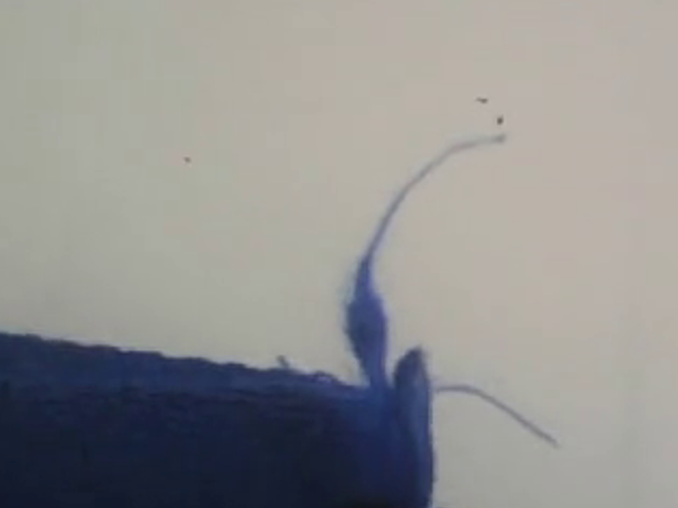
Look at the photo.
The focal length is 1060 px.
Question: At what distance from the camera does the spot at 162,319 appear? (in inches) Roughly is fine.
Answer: roughly 7 inches

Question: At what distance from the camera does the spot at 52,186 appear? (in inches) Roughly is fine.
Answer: roughly 8 inches

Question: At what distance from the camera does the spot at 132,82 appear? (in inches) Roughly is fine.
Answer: roughly 9 inches

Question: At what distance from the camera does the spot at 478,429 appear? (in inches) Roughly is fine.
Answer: roughly 7 inches

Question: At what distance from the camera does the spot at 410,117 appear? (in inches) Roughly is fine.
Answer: roughly 9 inches

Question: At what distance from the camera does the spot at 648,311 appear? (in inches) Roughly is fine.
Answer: roughly 7 inches

